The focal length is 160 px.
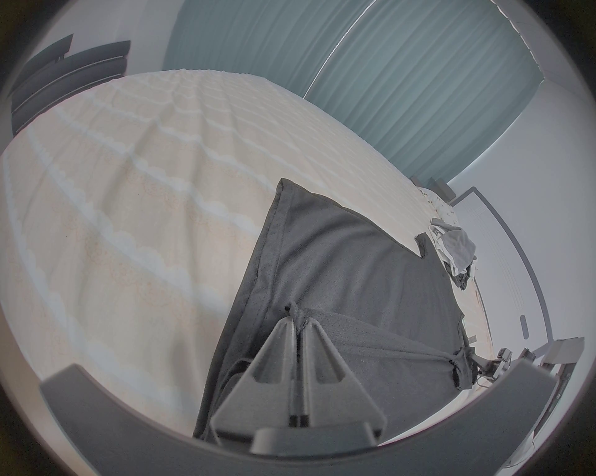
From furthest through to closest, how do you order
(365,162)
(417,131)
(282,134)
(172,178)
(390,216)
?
1. (417,131)
2. (365,162)
3. (390,216)
4. (282,134)
5. (172,178)

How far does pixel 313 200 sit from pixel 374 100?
1.524 metres

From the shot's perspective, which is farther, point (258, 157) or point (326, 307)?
point (258, 157)

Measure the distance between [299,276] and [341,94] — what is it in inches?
62.36

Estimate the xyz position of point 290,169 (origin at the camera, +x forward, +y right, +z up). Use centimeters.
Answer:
(24.9, -1.2, 11.0)

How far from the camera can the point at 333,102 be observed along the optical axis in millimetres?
1110

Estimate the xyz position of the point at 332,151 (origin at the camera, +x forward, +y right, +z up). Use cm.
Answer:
(41.8, 10.0, 24.6)

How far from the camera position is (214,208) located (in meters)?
0.145

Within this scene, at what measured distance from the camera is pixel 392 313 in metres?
0.180

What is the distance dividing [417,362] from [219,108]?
558 mm

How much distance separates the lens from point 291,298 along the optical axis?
13.2 centimetres

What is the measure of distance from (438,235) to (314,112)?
2.692ft

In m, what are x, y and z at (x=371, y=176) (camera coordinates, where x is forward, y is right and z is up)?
(0.484, 0.244, 0.204)

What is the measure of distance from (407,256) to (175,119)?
19.20 inches

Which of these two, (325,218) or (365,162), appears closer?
(325,218)

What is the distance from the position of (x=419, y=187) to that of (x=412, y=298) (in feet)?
4.693

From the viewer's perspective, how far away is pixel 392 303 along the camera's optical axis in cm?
18.9

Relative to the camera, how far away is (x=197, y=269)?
0.360 ft

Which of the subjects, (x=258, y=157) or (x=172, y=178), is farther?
(x=258, y=157)

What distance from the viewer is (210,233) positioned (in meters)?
0.131

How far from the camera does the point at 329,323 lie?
0.428 feet

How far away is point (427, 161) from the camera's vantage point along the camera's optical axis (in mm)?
1299

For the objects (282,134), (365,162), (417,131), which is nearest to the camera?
(282,134)
